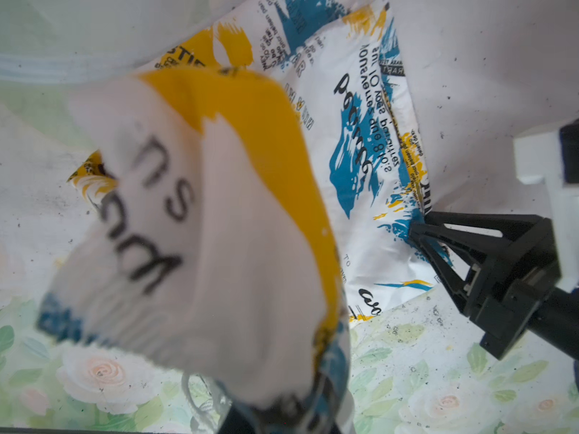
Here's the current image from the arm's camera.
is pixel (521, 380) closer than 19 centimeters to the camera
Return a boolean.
False
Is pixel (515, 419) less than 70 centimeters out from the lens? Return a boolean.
True
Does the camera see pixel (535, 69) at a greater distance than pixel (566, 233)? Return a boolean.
True
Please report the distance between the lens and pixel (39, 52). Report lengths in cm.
18.2 centimeters
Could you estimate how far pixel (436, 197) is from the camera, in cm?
25.4 centimeters
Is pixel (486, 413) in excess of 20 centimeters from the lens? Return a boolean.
True
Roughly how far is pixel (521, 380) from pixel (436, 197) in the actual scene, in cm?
30.4 centimeters
